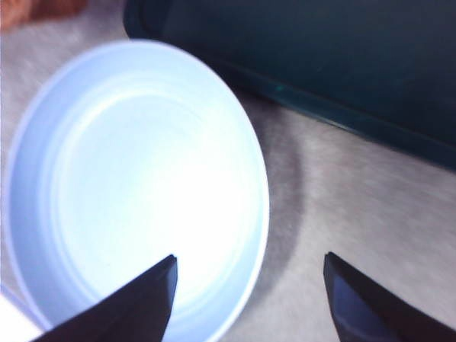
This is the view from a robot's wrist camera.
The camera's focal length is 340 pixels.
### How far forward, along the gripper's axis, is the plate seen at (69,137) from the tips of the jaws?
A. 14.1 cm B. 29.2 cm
A.

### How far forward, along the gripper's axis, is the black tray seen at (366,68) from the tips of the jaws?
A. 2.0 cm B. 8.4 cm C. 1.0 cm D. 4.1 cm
B.

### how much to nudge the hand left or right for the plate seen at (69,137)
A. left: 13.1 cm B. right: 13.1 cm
A.

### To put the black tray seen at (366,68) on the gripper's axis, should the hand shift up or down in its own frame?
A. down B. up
B.

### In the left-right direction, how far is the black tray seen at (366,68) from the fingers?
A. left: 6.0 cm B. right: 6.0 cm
B.

